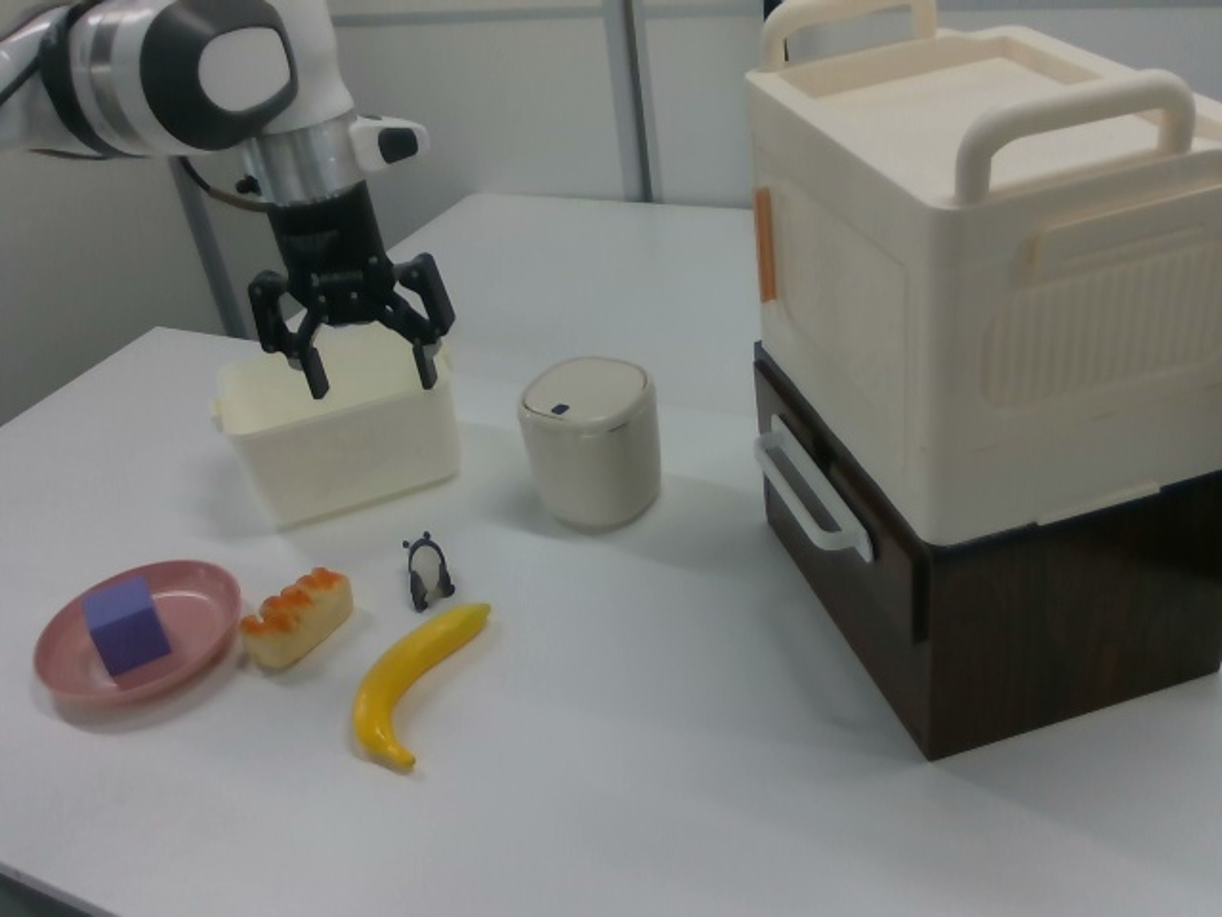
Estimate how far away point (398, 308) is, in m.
0.892
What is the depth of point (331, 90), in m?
0.792
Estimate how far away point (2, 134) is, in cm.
71.2
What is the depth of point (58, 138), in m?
0.742
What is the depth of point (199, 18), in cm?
68.6
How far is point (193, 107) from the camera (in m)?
0.691
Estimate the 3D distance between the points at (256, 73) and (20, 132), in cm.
15.5
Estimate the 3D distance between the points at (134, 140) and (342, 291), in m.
0.194
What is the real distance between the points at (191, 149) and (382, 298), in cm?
19.3
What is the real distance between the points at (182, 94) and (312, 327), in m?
0.231
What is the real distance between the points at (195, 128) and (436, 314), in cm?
22.8
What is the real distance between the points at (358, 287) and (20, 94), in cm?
25.0
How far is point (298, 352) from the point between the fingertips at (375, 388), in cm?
6.5
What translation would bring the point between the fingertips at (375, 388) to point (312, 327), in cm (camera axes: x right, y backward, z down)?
-4.0, 4.2, -4.4
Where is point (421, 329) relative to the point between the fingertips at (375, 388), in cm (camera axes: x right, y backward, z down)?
4.3, 4.0, -4.3
